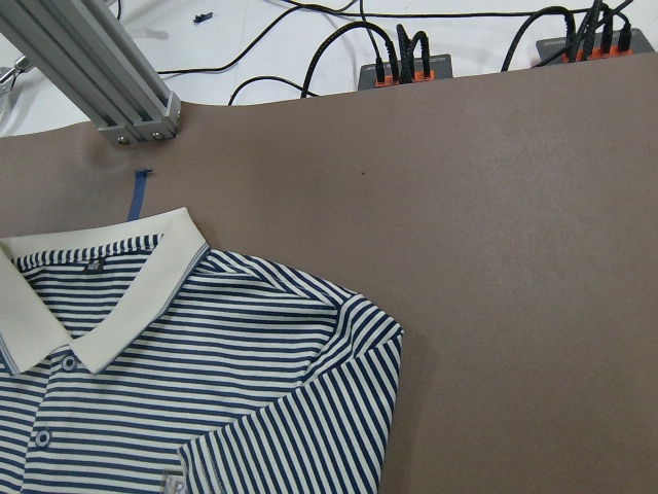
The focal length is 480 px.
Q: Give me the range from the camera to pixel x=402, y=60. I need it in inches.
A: 15.9 inches.
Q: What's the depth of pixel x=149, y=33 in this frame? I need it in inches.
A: 25.4 inches.
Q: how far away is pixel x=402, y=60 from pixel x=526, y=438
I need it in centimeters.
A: 30.5 centimeters.
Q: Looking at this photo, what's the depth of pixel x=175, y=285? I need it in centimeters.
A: 33.5 centimeters.
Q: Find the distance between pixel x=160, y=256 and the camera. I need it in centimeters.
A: 34.7 centimeters.
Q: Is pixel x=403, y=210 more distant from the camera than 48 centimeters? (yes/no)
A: No.
